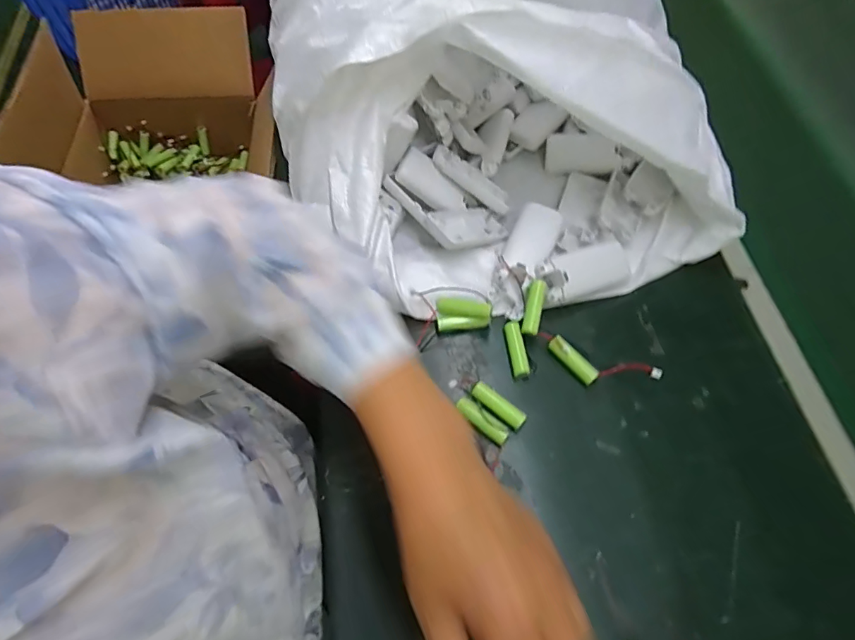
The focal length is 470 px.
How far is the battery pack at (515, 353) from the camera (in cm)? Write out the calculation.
Edge pixels: (510, 320), (522, 378)
Physical size ≈ 5.4 cm
Size in the image = √((522 - 510)² + (378 - 320)²) = 59 px
Depth = focal length × physical size / size in the image = 470 × 5.4 / 59 = 43.0 cm
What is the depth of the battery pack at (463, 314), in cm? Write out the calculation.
Edge pixels: (436, 314), (491, 314)
Physical size ≈ 5.1 cm
Size in the image = 491 - 436 = 55 px
Depth = focal length × physical size / size in the image = 470 × 5.1 / 55 = 43.6 cm
